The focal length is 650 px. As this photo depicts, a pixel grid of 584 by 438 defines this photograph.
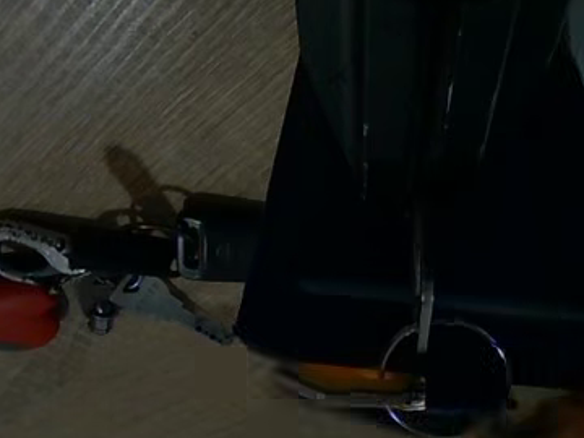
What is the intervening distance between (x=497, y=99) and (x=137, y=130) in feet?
0.474

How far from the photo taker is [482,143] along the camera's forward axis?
2.95 inches

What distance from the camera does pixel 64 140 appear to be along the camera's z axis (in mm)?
201

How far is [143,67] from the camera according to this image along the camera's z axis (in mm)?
182

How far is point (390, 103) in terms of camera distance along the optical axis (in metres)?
0.072

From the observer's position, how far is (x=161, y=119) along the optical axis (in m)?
0.194

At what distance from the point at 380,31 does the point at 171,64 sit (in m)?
0.124

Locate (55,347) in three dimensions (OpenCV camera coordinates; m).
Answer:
(-0.099, 0.055, 0.276)

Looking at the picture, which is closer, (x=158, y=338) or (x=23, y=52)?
(x=23, y=52)

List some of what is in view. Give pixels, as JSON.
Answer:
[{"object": "key ring", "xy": [446, 369]}]

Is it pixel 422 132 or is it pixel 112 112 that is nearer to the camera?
pixel 422 132

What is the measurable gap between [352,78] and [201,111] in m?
0.125

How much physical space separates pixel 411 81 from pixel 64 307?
21.9 centimetres

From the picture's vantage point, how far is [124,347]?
27.4 centimetres

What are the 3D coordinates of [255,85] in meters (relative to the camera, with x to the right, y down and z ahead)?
(-0.010, -0.037, 0.184)

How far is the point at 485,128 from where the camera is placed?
0.240 feet

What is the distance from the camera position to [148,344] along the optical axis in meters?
0.274

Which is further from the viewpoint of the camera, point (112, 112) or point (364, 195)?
point (112, 112)
